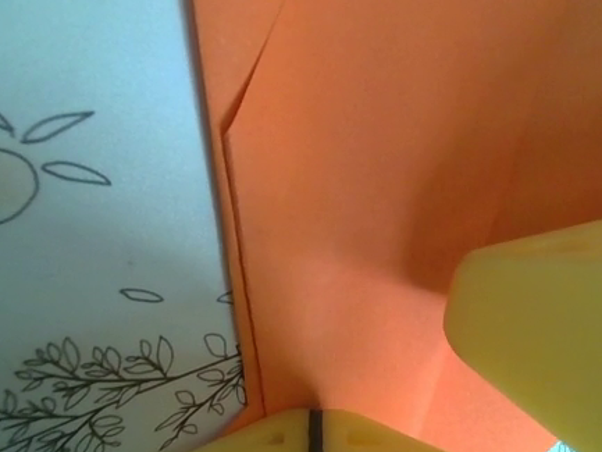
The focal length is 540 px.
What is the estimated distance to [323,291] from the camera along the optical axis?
0.084 m

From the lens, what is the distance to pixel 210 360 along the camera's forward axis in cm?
7.6

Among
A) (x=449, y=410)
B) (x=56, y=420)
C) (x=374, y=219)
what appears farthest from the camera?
(x=449, y=410)

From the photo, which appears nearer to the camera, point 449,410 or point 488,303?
point 488,303

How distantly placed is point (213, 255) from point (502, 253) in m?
0.040

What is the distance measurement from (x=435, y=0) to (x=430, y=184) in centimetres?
2.8

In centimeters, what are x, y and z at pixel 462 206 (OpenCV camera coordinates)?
(2.9, -0.3, 9.6)

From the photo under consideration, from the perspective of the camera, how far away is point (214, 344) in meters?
0.076

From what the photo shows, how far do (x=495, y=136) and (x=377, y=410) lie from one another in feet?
0.179

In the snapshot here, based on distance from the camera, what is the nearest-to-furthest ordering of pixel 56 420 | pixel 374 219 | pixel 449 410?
pixel 56 420, pixel 374 219, pixel 449 410

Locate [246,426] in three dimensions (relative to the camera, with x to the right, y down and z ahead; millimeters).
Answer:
(-9, 32, 85)

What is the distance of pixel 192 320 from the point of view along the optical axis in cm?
7.2

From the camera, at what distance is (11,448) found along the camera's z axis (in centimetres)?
6.1

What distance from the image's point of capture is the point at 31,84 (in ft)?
0.170

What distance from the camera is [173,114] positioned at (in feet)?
0.204

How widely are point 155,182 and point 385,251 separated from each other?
0.041 m

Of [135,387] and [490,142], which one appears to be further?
[490,142]

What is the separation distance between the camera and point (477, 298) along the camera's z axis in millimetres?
78

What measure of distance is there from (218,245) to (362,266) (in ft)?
0.084

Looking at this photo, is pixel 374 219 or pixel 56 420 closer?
pixel 56 420

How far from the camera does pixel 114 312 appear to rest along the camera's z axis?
0.065 meters

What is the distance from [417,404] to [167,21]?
85mm

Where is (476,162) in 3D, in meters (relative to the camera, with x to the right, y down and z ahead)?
(0.031, -0.011, 0.094)
